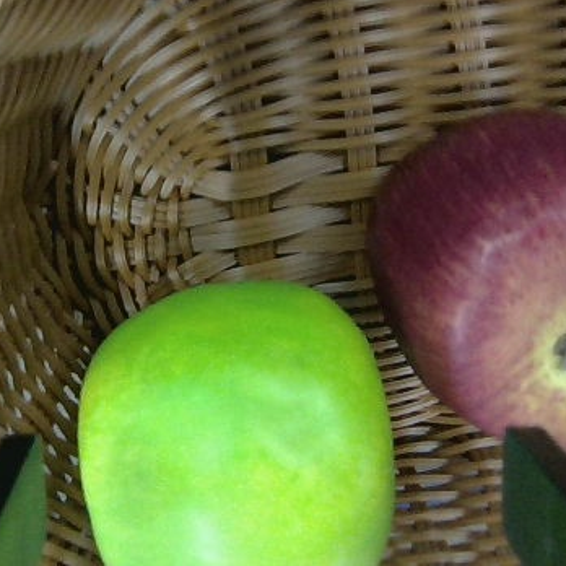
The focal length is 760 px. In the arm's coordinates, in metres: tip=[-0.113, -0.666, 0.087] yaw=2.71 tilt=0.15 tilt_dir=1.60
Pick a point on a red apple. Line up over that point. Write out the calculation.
Red apple: at (545, 265)
Going straight down, the gripper lands at: (267, 447)
Offset right in the image ≈ 0.058 m
Offset up in the image ≈ 0.038 m
Image right, in the arm's axes = (cos(yaw), sin(yaw)) = (cos(2.71), sin(2.71)) = (-0.908, 0.418)
Image up, in the arm's axes = (-sin(yaw), cos(yaw)) = (-0.418, -0.908)
Move = offset right × image right + offset up × image up = 0.058 × (-0.908, 0.418) + 0.038 × (-0.418, -0.908) = (-0.069, -0.010) m
Target = tip + move = (-0.113, -0.666) + (-0.069, -0.010) = (-0.182, -0.676) m
Distance to move = √((-0.069)² + (-0.010)²) = 0.070 m
Lined up already (within 0.02 m)? 0.070 ≥ 0.02, so no
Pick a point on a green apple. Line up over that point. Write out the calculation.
Green apple: at (235, 435)
Going straight down, the gripper lands at: (267, 447)
Offset right in the image ≈ -0.007 m
Offset up in the image ≈ 0.004 m
Image right, in the arm's axes = (cos(yaw), sin(yaw)) = (cos(2.71), sin(2.71)) = (-0.908, 0.418)
Image up, in the arm's axes = (-sin(yaw), cos(yaw)) = (-0.418, -0.908)
Move = offset right × image right + offset up × image up = -0.007 × (-0.908, 0.418) + 0.004 × (-0.418, -0.908) = (0.005, -0.007) m
Target = tip + move = (-0.113, -0.666) + (0.005, -0.007) = (-0.108, -0.673) m
Distance to move = √(0.005² + (-0.007)²) = 0.009 m
Lined up already (within 0.02 m)? 0.009 < 0.02, so yes
